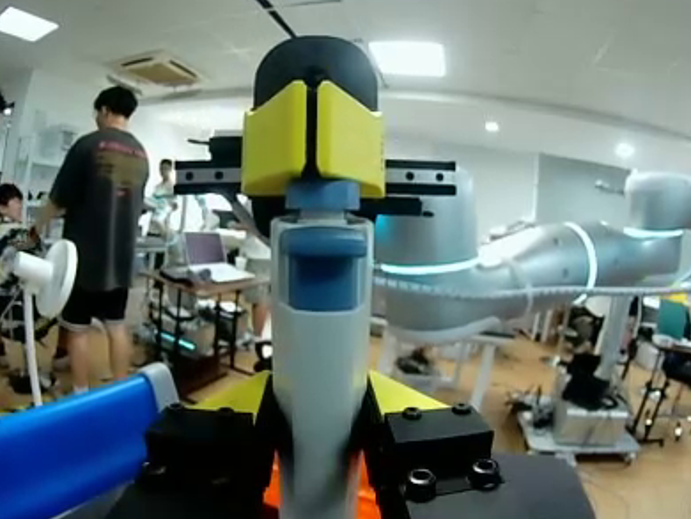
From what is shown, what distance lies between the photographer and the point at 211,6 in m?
2.15

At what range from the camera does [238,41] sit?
279.1 centimetres

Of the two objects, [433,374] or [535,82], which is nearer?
[433,374]

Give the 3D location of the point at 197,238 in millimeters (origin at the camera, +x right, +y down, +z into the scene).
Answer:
(-935, -127, 2257)

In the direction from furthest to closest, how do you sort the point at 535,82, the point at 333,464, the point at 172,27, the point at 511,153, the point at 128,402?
1. the point at 511,153
2. the point at 535,82
3. the point at 172,27
4. the point at 128,402
5. the point at 333,464

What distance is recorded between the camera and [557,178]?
463.5 cm

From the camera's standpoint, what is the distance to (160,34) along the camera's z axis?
257.1 cm

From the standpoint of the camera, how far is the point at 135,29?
240.2 cm

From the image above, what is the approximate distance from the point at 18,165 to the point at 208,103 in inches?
100.94

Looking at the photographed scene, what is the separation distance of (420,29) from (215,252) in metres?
2.18

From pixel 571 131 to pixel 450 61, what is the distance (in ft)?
6.03

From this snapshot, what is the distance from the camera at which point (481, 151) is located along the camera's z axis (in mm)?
4890

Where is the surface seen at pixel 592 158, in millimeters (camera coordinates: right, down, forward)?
(3470, -1313, 4279)

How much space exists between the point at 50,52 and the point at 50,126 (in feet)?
3.21

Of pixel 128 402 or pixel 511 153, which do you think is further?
pixel 511 153

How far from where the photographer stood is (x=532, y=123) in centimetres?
360.6

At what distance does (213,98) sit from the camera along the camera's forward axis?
4.15 metres

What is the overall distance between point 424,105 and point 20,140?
468.6 centimetres

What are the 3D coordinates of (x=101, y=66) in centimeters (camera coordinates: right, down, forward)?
(-273.0, -215.9, 317.8)

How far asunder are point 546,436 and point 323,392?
7.629 ft

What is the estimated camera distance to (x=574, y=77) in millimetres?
2486

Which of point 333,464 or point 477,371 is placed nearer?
point 333,464

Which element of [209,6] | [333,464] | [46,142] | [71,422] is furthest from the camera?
[46,142]
